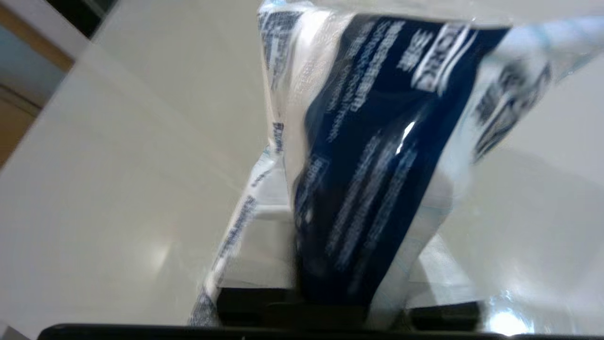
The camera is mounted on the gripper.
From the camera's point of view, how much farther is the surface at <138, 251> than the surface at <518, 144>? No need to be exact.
5 cm

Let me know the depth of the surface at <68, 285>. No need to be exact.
24 cm

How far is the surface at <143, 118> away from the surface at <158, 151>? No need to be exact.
5 cm

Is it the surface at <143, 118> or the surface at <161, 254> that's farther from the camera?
The surface at <143, 118>

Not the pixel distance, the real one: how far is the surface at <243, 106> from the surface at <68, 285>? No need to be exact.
20 cm

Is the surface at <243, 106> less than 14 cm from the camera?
No

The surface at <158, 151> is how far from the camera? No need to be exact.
27 cm

